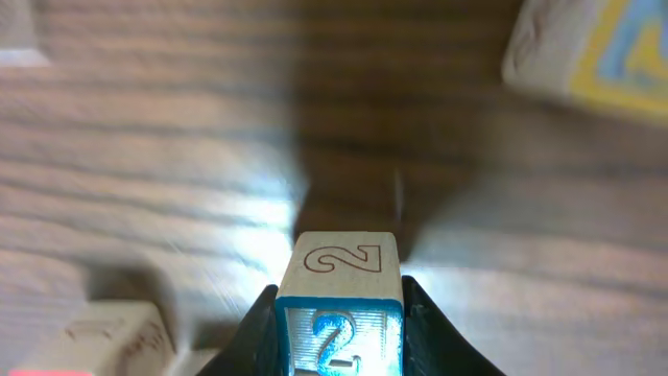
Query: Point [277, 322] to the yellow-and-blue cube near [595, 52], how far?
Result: 0.074 metres
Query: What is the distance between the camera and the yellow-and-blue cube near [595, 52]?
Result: 0.052 metres
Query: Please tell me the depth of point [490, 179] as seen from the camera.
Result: 0.091 metres
